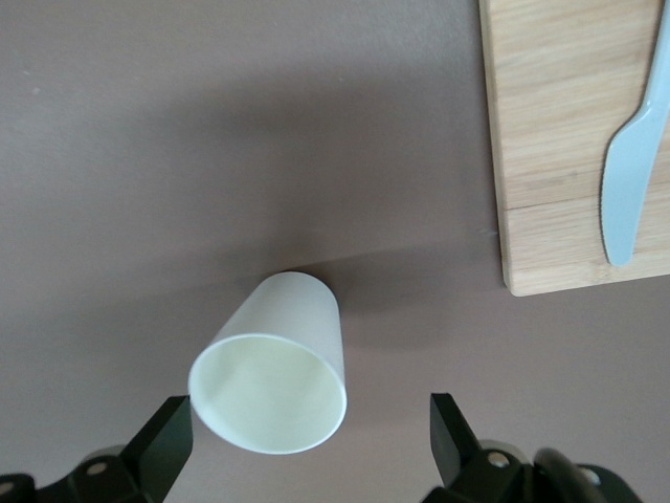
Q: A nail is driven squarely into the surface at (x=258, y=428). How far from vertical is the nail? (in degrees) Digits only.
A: 54
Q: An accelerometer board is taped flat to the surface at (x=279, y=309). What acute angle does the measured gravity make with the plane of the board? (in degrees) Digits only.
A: 7
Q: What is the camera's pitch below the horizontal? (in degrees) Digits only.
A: 66
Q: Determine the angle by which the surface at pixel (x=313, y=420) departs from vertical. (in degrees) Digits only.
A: 34
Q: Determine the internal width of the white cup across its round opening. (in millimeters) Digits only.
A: 71
